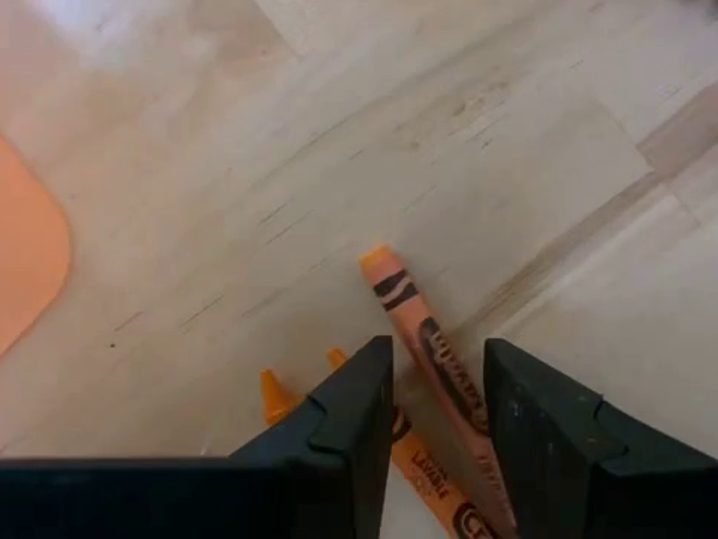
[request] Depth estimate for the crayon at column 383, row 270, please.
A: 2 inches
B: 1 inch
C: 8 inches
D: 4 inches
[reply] D
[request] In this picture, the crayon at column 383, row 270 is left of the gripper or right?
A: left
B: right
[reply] A
